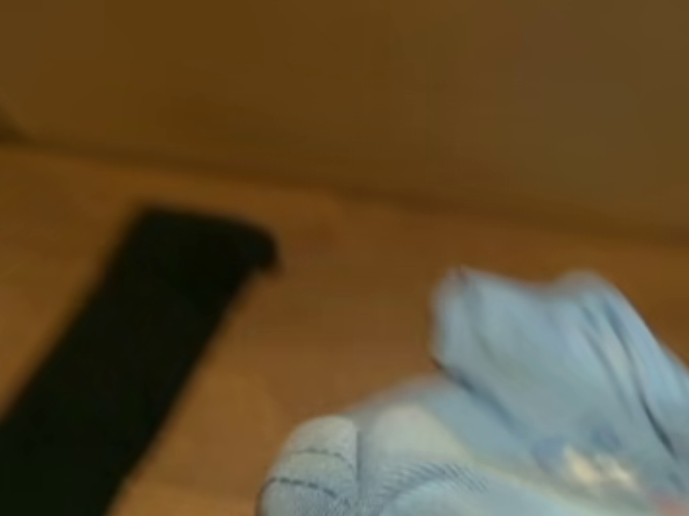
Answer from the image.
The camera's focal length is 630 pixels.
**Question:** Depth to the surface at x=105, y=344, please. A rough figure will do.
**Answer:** 626 mm, roughly.

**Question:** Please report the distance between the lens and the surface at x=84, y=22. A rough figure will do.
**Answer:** That's 601 mm.

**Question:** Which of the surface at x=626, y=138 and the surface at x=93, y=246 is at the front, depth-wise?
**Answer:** That's the surface at x=626, y=138.

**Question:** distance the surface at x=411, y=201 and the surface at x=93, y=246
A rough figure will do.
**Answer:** Straight line: 367 mm.

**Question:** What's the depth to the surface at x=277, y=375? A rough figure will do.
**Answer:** The surface at x=277, y=375 sits about 627 mm away.

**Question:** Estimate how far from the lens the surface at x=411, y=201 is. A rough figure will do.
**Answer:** 756 mm from the camera.

